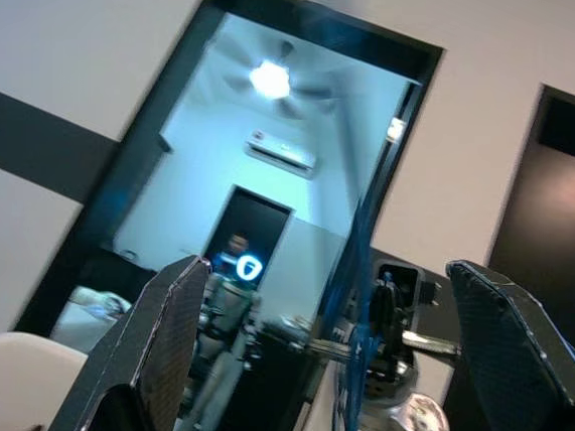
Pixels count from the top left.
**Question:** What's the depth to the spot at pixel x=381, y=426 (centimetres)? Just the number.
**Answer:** 37.2

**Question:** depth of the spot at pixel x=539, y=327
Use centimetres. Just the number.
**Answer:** 7.5

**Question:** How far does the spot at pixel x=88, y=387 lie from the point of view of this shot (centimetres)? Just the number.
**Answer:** 6.9

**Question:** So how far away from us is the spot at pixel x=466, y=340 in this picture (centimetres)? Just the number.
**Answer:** 9.7

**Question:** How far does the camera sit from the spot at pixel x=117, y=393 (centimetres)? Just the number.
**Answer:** 6.7

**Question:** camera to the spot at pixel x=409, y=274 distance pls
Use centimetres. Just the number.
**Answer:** 36.9

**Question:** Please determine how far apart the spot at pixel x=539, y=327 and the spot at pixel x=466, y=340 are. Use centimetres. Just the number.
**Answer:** 2.4

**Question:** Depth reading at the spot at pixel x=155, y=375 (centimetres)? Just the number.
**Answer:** 7.4

